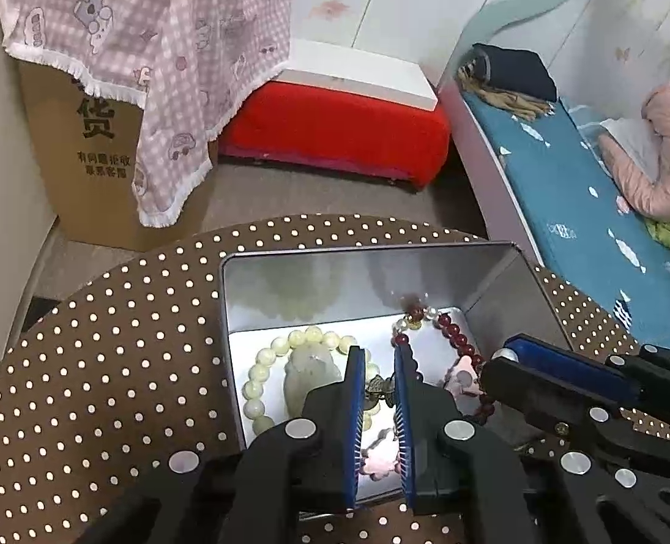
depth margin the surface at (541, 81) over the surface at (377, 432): 90.3 cm.
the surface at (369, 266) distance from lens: 16.5 cm.
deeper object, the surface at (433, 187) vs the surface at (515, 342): The surface at (433, 187).
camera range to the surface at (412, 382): 9.8 cm.
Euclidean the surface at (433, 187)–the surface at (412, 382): 147.3 cm.
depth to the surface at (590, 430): 9.2 cm.
